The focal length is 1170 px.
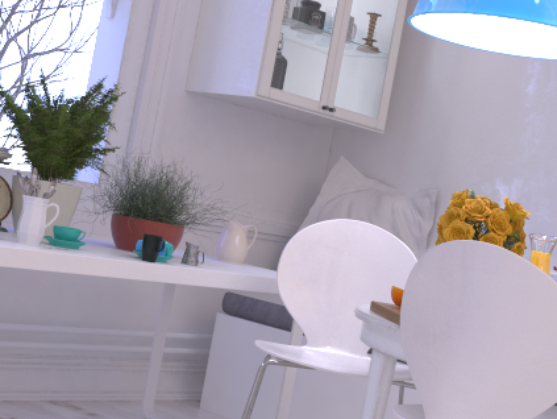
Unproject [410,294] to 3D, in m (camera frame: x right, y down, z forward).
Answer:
(0.28, 0.18, 2.50)

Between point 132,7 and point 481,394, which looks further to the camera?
point 132,7

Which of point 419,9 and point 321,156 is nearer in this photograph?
point 419,9

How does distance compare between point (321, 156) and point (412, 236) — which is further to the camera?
point (321, 156)

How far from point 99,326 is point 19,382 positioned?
0.40m

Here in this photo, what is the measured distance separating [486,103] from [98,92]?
189 cm

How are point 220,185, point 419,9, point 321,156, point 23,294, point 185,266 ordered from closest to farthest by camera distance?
point 419,9 < point 185,266 < point 23,294 < point 220,185 < point 321,156

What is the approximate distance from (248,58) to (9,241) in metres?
1.57

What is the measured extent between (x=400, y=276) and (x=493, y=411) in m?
1.23

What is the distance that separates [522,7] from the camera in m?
2.91

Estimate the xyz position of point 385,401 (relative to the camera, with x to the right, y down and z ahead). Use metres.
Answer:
(0.25, 0.44, 2.71)

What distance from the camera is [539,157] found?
183 inches

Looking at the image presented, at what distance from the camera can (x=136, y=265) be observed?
3.28 meters

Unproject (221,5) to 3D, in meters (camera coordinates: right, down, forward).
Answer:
(-0.22, -0.80, 4.60)

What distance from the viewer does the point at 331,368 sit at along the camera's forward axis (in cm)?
316

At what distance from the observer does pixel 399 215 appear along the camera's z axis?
498 cm

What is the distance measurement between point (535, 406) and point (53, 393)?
8.06ft

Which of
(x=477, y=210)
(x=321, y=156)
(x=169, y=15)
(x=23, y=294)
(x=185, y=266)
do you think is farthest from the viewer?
(x=321, y=156)

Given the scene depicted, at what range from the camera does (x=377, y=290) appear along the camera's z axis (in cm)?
354

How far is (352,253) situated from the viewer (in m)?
3.56

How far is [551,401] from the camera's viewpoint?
2.27 metres

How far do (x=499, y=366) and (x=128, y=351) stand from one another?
2498 millimetres

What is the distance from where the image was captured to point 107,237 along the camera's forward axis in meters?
4.48
